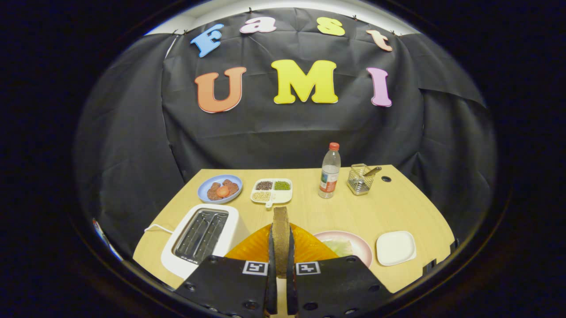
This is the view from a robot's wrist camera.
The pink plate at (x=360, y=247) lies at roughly 28cm from the camera.
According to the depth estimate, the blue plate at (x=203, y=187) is 55cm from the camera.
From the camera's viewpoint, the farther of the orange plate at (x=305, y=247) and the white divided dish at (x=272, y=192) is the white divided dish.
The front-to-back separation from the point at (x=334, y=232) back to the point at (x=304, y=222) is 8cm.
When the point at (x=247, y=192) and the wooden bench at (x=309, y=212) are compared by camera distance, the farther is the point at (x=247, y=192).
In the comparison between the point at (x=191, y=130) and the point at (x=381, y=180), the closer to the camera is the point at (x=381, y=180).
